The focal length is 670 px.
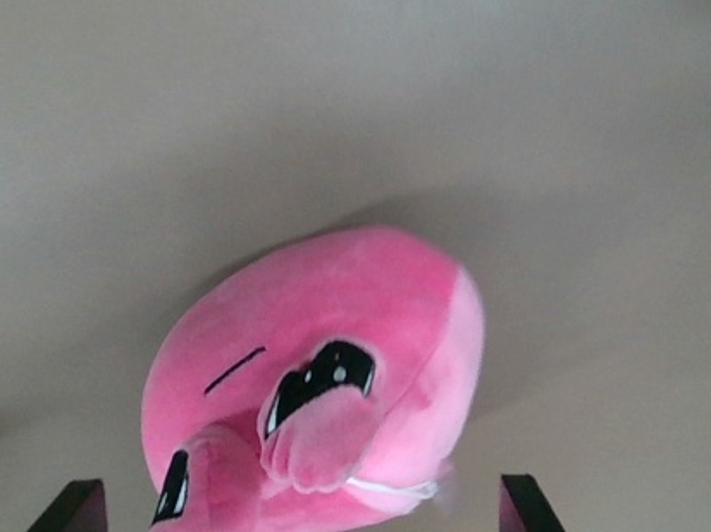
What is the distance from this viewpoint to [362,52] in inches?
14.39

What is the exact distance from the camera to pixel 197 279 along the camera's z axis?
1.337 feet

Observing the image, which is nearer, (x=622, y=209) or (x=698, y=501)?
(x=622, y=209)

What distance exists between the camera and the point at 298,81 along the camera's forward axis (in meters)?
0.37

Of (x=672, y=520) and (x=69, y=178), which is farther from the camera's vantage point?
(x=672, y=520)

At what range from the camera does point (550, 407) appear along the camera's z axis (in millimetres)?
431

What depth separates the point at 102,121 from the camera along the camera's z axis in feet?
1.24

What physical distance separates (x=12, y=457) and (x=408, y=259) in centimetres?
31.5

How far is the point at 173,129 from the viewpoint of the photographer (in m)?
0.38

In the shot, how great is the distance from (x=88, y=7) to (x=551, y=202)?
28.4cm

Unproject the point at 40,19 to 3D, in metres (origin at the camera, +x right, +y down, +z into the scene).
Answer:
(-0.175, -0.137, 0.362)

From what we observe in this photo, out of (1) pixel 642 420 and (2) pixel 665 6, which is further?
(1) pixel 642 420

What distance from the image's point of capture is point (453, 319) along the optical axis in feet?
1.01

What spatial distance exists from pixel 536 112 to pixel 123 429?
1.075 feet

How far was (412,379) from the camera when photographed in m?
0.28

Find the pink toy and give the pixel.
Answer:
(309, 398)

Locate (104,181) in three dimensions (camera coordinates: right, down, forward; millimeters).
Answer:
(-148, -50, 389)

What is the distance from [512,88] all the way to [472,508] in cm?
27.7
